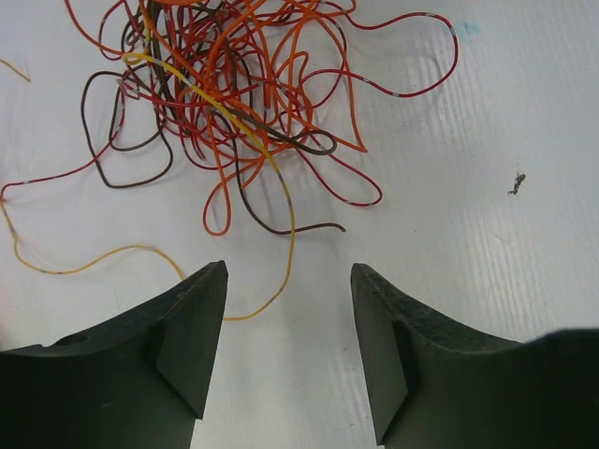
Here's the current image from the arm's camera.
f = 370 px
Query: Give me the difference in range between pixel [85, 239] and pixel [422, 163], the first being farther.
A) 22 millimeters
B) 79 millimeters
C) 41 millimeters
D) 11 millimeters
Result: C)
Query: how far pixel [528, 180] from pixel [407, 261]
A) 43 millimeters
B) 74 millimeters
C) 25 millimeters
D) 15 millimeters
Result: B)
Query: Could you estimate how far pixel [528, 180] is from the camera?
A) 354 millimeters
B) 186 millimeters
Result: B)
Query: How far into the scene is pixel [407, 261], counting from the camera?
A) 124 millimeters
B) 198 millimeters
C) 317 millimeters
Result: B)
